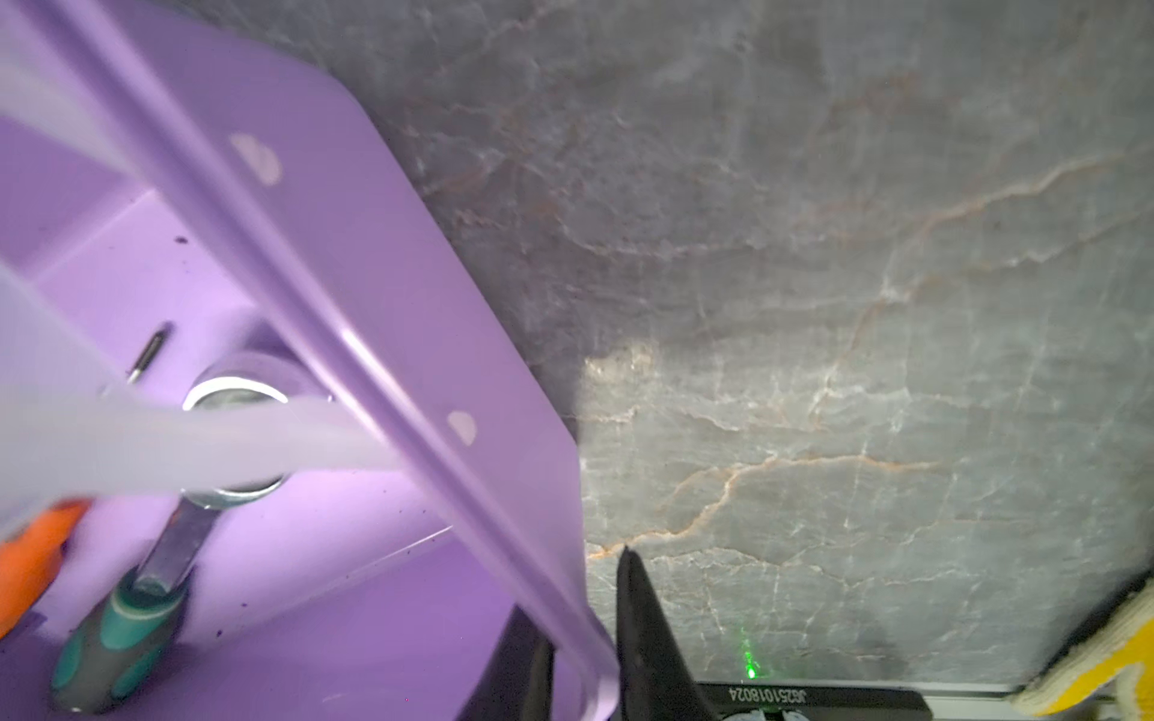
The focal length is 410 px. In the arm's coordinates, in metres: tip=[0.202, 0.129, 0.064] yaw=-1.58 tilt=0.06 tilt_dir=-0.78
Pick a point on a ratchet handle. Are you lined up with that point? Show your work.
Ratchet handle: pixel (110, 654)
Spot straight below the gripper: (580, 582)
Gap right in the image ≈ -0.184 m
Gap up in the image ≈ -0.084 m
Image right, in the arm's axes = (cos(yaw), sin(yaw)) = (cos(-1.58), sin(-1.58)) = (-0.009, -1.000)
Image up, in the arm's axes = (-sin(yaw), cos(yaw)) = (1.000, -0.009)
Move = gap right × image right + gap up × image up = -0.184 × (-0.009, -1.000) + (-0.084) × (1.000, -0.009) = (-0.082, 0.185) m
New position = tip + move = (0.202, 0.129) + (-0.082, 0.185) = (0.120, 0.314) m
Length of the move = √((-0.082)² + 0.185²) = 0.202 m
Lined up (within 0.02 m)? 0.202 ≥ 0.02, so no
